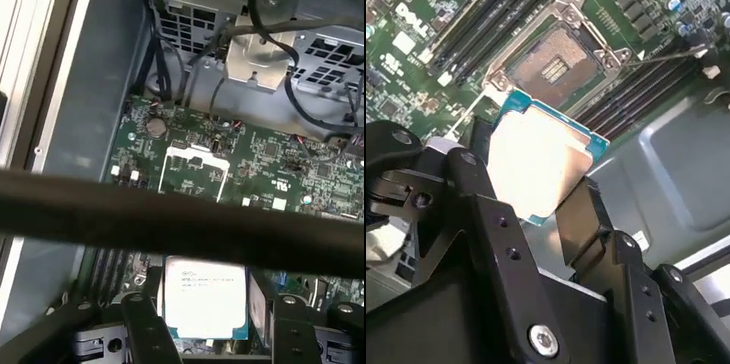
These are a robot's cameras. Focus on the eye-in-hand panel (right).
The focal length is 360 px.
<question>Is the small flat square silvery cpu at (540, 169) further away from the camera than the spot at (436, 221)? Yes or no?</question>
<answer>Yes.</answer>
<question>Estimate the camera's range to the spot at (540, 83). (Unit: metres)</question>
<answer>0.287 m.</answer>
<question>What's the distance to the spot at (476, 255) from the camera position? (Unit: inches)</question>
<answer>3.1 in.</answer>
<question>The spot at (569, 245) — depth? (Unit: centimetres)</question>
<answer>14.2 cm.</answer>
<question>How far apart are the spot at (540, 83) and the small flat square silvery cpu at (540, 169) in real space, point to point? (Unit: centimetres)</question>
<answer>16.0 cm.</answer>
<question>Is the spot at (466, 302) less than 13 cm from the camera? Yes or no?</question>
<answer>Yes.</answer>
